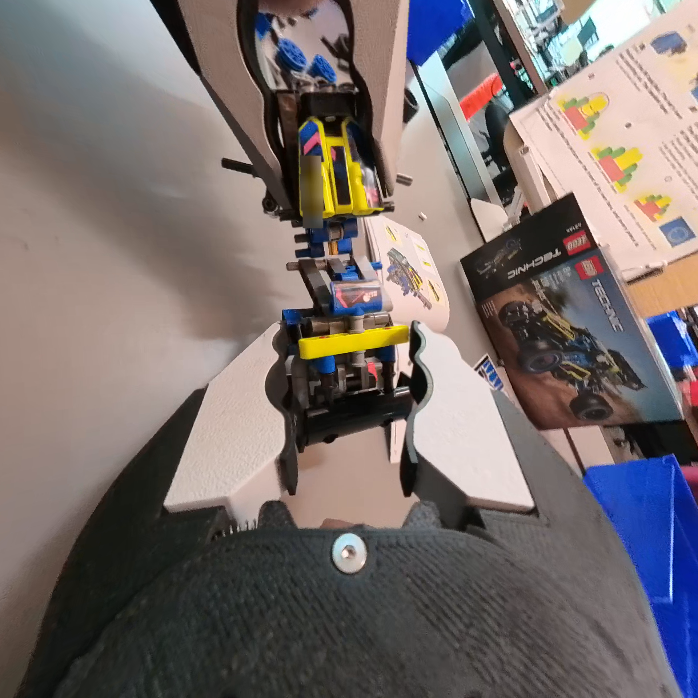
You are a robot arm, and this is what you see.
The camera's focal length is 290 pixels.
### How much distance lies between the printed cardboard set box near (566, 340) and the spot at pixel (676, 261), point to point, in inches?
7.0

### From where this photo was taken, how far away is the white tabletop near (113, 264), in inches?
6.3

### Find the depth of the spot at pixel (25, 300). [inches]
5.3

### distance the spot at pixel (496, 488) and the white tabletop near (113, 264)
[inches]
8.0

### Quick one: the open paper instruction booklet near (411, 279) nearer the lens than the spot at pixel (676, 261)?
yes

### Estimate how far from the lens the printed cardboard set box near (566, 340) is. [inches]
13.4

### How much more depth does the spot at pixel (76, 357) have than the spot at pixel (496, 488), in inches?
3.0

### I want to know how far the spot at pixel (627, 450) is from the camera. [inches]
102.5

